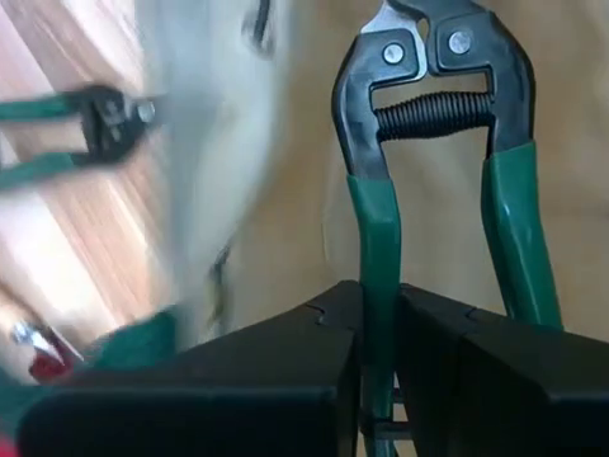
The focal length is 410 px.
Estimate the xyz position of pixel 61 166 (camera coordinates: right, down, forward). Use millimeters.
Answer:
(-138, -35, 247)

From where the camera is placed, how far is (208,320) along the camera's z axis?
23.3 centimetres

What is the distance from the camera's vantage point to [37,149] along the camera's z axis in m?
0.258

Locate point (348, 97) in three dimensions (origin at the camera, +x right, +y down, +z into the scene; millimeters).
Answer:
(10, -30, 94)

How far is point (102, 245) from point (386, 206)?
0.684ft

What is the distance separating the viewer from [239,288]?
0.747ft

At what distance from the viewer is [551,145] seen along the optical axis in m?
0.181

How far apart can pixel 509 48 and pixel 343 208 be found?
0.131 m

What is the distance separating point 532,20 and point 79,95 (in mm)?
242

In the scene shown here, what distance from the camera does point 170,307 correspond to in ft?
0.787

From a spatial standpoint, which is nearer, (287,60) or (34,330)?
(287,60)

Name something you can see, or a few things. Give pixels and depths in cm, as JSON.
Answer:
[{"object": "shears", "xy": [513, 203], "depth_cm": 8.9}, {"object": "bag", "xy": [591, 151], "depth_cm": 17.9}]

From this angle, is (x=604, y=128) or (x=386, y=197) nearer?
(x=386, y=197)

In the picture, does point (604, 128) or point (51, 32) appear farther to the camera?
point (51, 32)

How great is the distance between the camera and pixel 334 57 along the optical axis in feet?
0.686

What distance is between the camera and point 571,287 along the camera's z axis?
17.9cm

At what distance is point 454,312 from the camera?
7.0 cm

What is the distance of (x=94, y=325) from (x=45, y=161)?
98 millimetres
